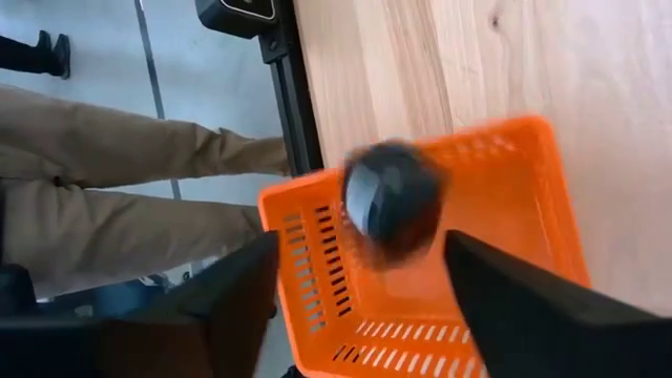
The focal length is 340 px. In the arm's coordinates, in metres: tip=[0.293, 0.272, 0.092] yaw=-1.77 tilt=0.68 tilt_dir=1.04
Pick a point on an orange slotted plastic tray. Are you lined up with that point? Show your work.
Orange slotted plastic tray: pixel (525, 210)
Spot straight below the gripper: (461, 199)
Offset right in the image ~ 0.031 m
Offset up in the image ~ -0.002 m
Image right, in the arm's axes = (cos(yaw), sin(yaw)) = (cos(-1.77), sin(-1.77)) = (-0.198, -0.980)
Image up, in the arm's axes = (-sin(yaw), cos(yaw)) = (0.980, -0.198)
Move = offset right * image right + offset up * image up = 0.031 * (-0.198, -0.980) + (-0.002) * (0.980, -0.198) = (-0.008, -0.030) m
New position = tip + move = (0.293, 0.272) + (-0.008, -0.030) = (0.285, 0.242) m
Distance to move = sqrt((-0.008)**2 + (-0.030)**2) = 0.031 m
Lined up (within 0.02 m)? 0.031 >= 0.02, so no
